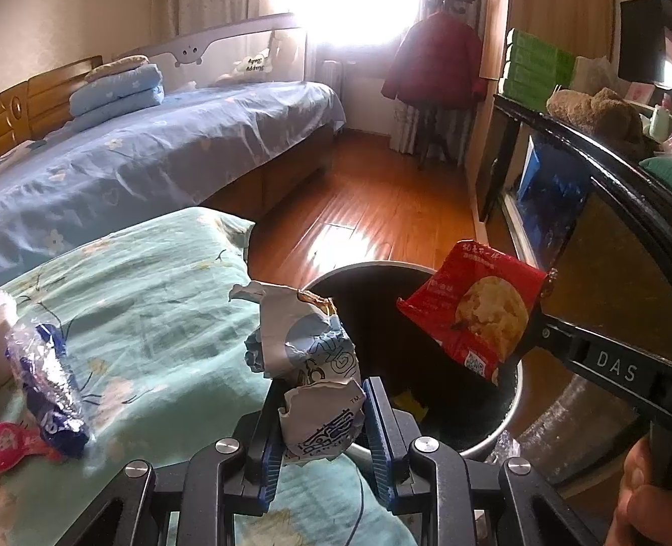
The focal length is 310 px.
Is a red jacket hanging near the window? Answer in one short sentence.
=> Yes, a red jacket is hanging near the window.
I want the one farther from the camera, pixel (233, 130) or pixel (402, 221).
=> When pixel (233, 130) and pixel (402, 221) are compared by camera distance, the farther is pixel (402, 221).
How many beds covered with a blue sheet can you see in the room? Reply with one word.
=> One
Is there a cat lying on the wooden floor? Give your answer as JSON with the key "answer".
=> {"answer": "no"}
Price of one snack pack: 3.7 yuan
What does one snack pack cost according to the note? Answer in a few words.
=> 3.7 yuan
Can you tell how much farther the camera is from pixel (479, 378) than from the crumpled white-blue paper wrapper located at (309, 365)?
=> Along the optical axis, pixel (479, 378) lies beyond the crumpled white-blue paper wrapper located at (309, 365) by 175 mm.
